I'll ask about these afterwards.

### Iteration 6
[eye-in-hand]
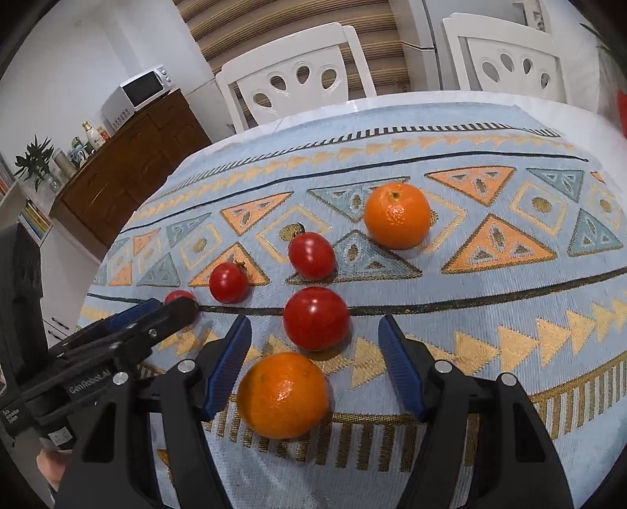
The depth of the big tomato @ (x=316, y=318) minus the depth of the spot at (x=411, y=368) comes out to 3.6 cm.
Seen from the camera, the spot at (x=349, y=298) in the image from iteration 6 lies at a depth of 13.9 cm.

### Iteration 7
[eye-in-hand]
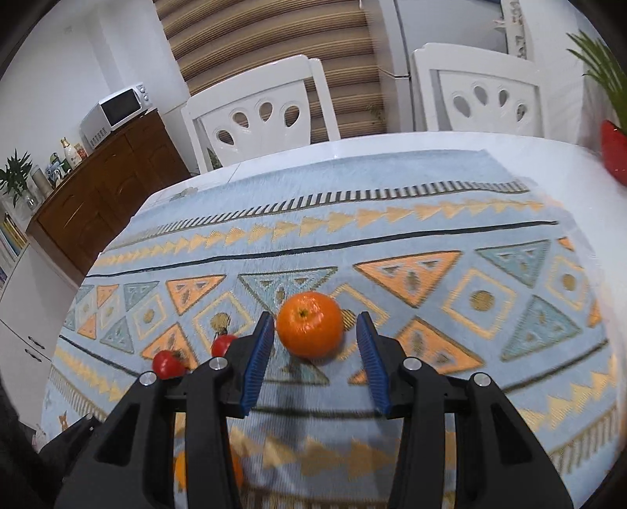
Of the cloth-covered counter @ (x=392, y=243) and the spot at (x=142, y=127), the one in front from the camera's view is the cloth-covered counter @ (x=392, y=243).
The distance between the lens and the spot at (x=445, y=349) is 12.7 cm.
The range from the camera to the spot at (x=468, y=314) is 13.4 cm.

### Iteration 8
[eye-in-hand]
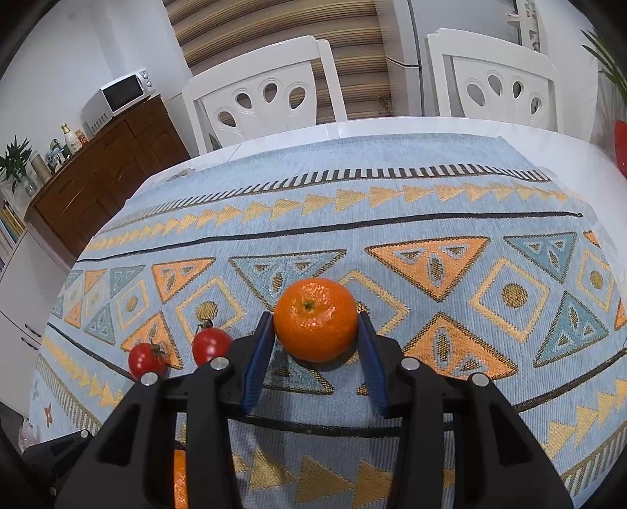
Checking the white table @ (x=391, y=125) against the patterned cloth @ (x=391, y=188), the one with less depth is the patterned cloth.

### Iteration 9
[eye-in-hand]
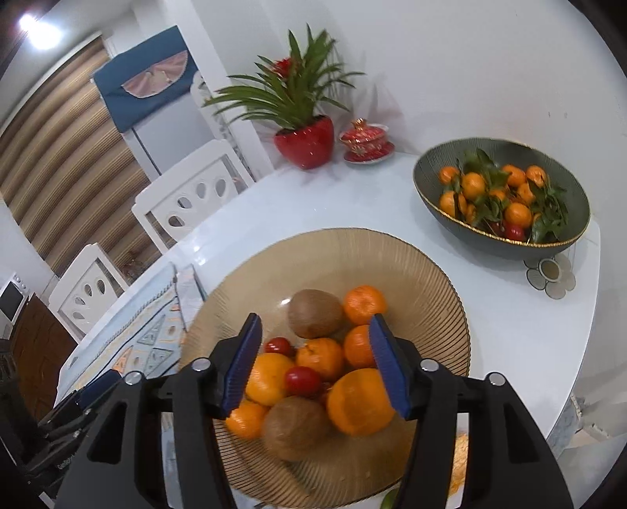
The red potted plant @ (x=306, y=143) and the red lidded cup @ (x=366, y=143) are 14.6 cm apart.
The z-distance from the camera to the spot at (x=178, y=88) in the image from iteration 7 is 120.4 cm.
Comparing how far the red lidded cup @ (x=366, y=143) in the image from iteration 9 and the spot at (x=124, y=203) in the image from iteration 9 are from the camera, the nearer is the red lidded cup @ (x=366, y=143) in the image from iteration 9.
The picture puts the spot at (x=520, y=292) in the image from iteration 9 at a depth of 19.8 cm.
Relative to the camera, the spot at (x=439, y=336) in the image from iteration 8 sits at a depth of 10.9 cm.
